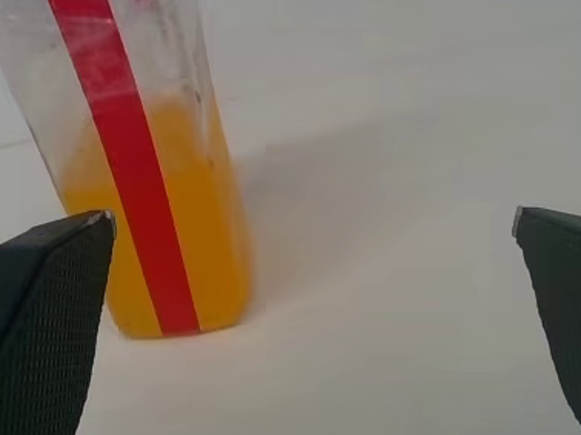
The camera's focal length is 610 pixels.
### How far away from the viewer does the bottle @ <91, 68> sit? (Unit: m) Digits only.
0.132

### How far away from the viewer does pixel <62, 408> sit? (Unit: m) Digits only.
0.076

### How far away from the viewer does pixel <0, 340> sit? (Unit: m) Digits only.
0.062

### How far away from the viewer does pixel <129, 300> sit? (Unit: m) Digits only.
0.179

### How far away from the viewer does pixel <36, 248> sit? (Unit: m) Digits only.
0.076

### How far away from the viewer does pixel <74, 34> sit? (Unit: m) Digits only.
0.127

